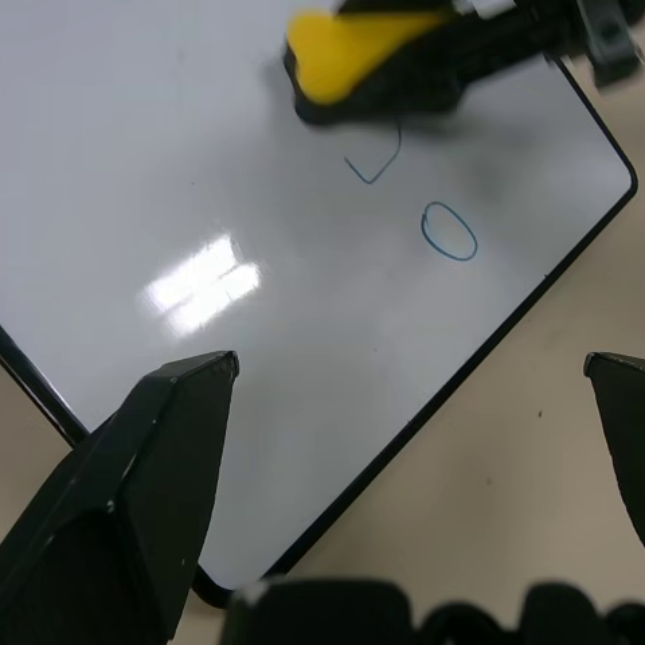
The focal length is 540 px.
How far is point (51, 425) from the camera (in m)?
0.139
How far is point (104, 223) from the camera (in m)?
0.152
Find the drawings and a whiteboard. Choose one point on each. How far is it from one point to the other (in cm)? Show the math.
Drawings: at (450, 231), depth ≈ 21.4 cm
Whiteboard: at (144, 160), depth ≈ 16.2 cm
Offset across the image ≈ 10.2 cm
Depth offset = 21.4 - 16.2 = 5.2 cm
Straight-line distance = √(offset across the image² + depth offset²) = √(10.2² + 5.2²) = 11.4 cm
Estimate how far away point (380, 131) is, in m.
0.208
